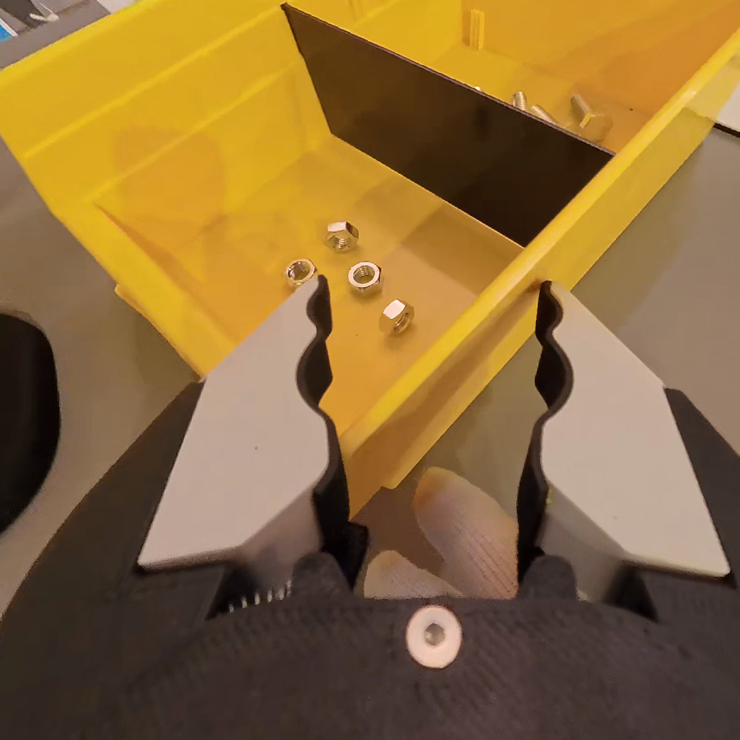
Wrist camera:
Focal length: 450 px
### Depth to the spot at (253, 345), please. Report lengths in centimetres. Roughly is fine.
around 11 centimetres

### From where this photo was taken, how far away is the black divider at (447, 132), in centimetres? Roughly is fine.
around 19 centimetres

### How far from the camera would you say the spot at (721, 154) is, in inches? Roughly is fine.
around 9 inches

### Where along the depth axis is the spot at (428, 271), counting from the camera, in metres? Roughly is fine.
around 0.22 metres

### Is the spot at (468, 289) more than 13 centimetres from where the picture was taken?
yes

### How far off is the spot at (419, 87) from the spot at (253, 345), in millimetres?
around 151 millimetres

